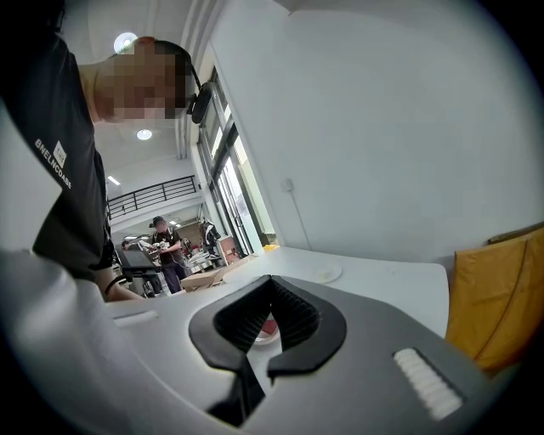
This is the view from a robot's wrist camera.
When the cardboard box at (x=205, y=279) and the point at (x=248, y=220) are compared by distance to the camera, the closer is the cardboard box at (x=205, y=279).
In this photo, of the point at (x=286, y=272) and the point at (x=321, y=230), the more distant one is the point at (x=321, y=230).
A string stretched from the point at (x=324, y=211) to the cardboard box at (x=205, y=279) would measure 86.0 centimeters.
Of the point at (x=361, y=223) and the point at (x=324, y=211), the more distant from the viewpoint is the point at (x=324, y=211).
